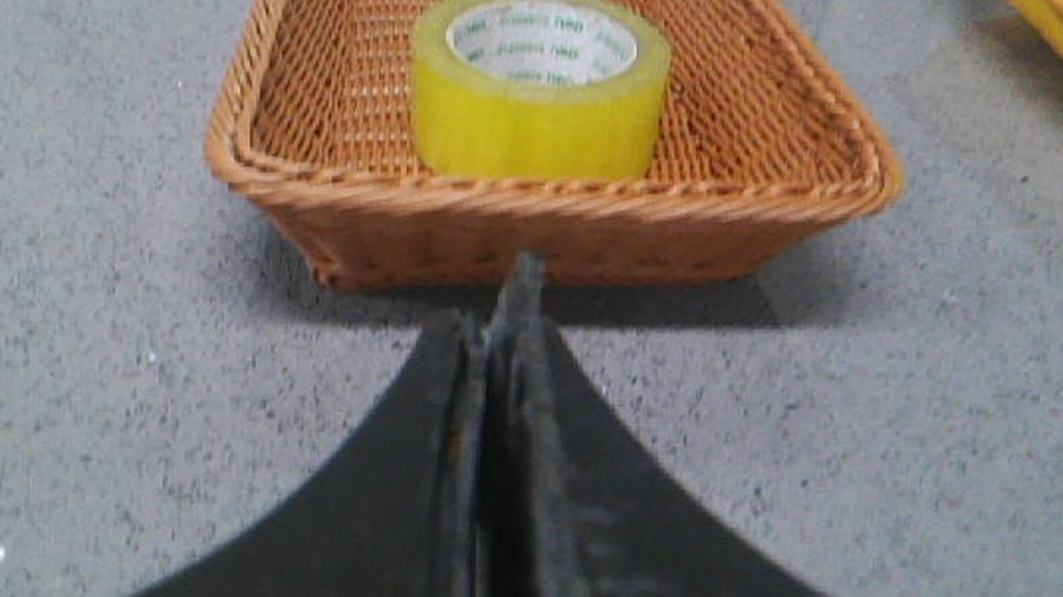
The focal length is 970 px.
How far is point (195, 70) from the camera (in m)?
0.50
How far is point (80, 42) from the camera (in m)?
0.52
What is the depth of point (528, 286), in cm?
12.6
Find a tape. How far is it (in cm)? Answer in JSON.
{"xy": [540, 58], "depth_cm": 46.0}
